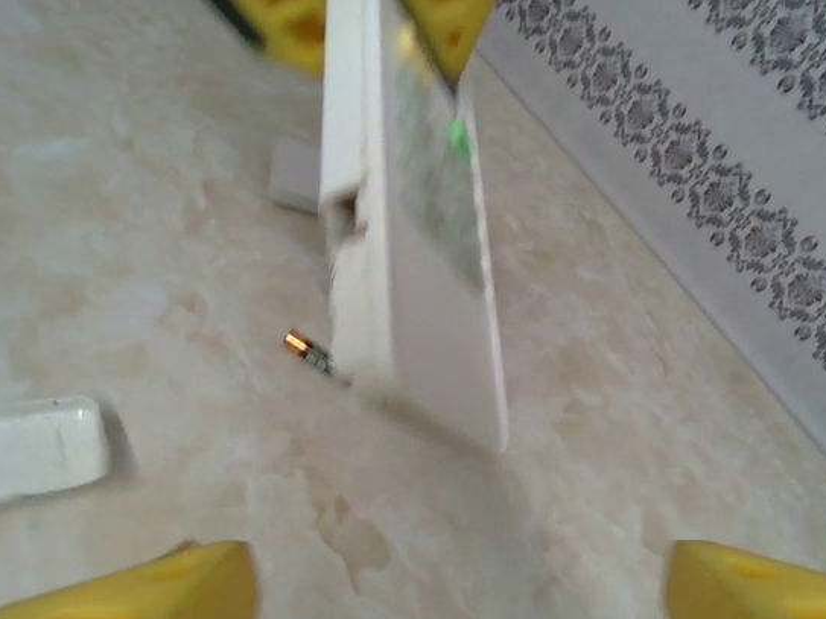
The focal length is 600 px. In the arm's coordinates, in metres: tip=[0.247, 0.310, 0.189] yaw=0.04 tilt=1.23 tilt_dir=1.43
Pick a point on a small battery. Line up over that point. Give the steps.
Small battery: pixel (315, 355)
Where the gripper would land: below the picture
Offset right in the picture: about -0.001 m
Offset up in the picture: about 0.179 m
Picture right, in the arm's axes = (cos(yaw), sin(yaw)) = (cos(0.04), sin(0.04)) = (0.999, 0.040)
Picture up, in the arm's axes = (-sin(yaw), cos(yaw)) = (-0.040, 0.999)
Move = offset right * picture right + offset up * picture up = -0.001 * (0.999, 0.040) + 0.179 * (-0.040, 0.999) = (-0.008, 0.179) m
Target = tip + move = (0.247, 0.310) + (-0.008, 0.179) = (0.239, 0.489) m
Length of the move = sqrt((-0.008)^2 + 0.179^2) = 0.179 m
Lined up before moving (within 0.02 m)? 0.179 >= 0.02, so no
